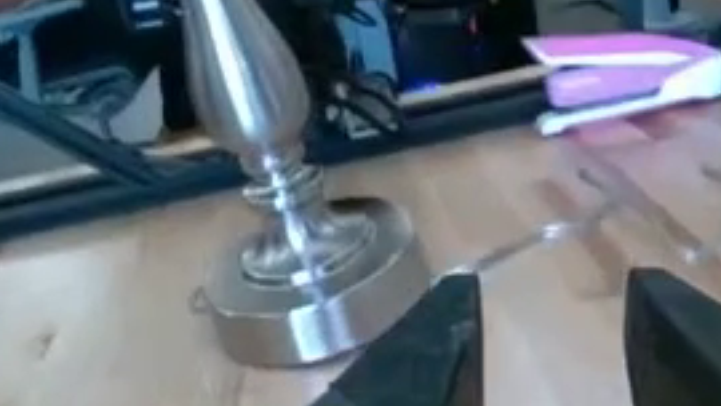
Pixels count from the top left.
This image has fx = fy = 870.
(1) From where this photo was taken, how far away is the spot at pixel 295,337? Use a full sentence.
Solution: The depth of the spot at pixel 295,337 is 17.9 inches.
(2) Quick one: depth of the spot at pixel 425,217? Use a full sentence.
Solution: Measured from the camera, the spot at pixel 425,217 is 23.9 inches away.
(3) How far is the spot at pixel 425,217 away from the spot at pixel 295,337? Use a full sentence.
Solution: Taking depth into account, the spot at pixel 425,217 and the spot at pixel 295,337 are 7.2 inches apart.
(4) How far back from the lens is the spot at pixel 369,279? Use a full sentence.
Solution: Measured from the camera, the spot at pixel 369,279 is 18.0 inches away.
